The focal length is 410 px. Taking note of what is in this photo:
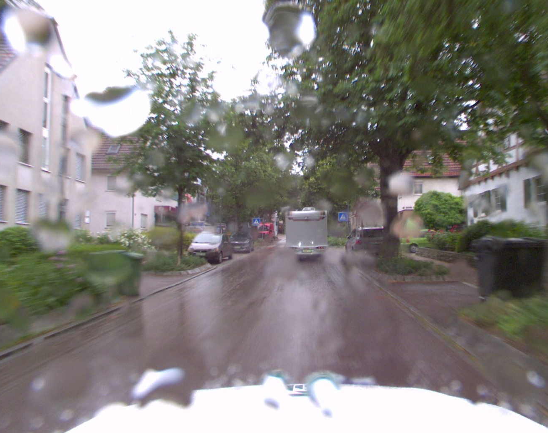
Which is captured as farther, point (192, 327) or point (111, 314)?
point (111, 314)

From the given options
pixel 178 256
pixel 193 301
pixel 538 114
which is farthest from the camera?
pixel 178 256

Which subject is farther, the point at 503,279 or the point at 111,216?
the point at 111,216

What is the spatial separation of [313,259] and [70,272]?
1413 centimetres

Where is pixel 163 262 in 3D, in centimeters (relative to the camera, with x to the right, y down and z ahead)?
(-410, 170, 1543)

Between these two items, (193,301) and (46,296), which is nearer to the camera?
(46,296)

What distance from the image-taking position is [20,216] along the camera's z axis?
64.6 ft

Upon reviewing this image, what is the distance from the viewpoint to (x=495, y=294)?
268 inches

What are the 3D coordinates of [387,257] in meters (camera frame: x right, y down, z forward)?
(4.35, 1.56, 15.28)

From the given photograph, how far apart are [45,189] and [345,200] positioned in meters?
31.4

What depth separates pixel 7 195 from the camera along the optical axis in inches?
733

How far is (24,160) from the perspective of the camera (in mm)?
20146

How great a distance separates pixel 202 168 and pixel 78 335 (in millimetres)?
10436

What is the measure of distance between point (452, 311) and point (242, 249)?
2358 cm

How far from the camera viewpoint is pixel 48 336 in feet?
22.0

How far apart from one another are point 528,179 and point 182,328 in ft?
57.4

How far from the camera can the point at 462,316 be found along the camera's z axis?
20.1ft

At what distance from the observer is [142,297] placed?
10166 millimetres

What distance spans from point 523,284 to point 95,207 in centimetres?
2940

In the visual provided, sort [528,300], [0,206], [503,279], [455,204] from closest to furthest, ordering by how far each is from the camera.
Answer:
[528,300] < [503,279] < [0,206] < [455,204]

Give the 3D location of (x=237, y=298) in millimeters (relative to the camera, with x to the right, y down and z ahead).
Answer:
(-845, 1926, 9701)

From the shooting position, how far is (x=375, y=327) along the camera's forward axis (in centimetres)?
632

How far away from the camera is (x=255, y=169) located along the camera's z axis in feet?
108
